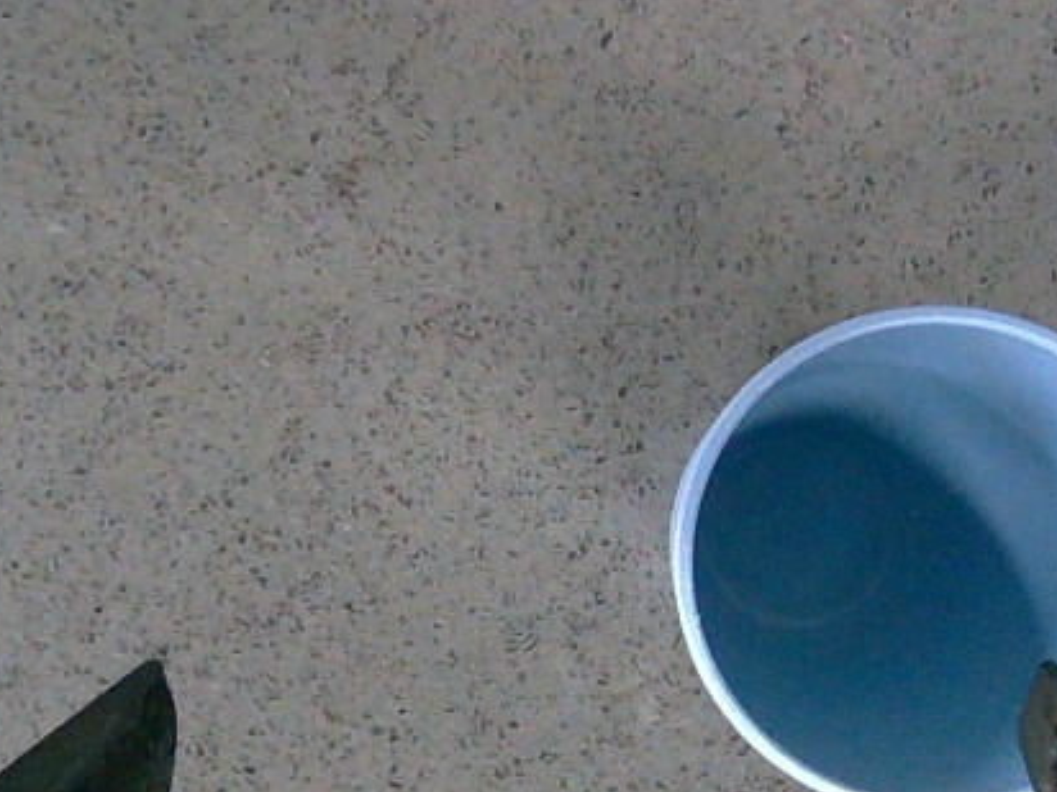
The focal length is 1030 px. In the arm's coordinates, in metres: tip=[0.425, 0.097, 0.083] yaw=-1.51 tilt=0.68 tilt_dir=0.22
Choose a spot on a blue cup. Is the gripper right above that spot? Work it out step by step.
Blue cup: at (937, 501)
Going straight down, the gripper lands at: (597, 660)
Offset right in the image ~ 0.081 m
Offset up in the image ~ 0.039 m
Image right, in the arm's axes = (cos(yaw), sin(yaw)) = (cos(-1.51), sin(-1.51)) = (0.061, -0.998)
Image up, in the arm's axes = (-sin(yaw), cos(yaw)) = (0.998, 0.061)
Move = offset right * image right + offset up * image up = 0.081 * (0.061, -0.998) + 0.039 * (0.998, 0.061) = (0.044, -0.078) m
Target = tip + move = (0.425, 0.097) + (0.044, -0.078) = (0.469, 0.019) m
Distance to move = sqrt(0.044**2 + (-0.078)**2) = 0.090 m
Lined up (within 0.02 m)? 0.090 >= 0.02, so no
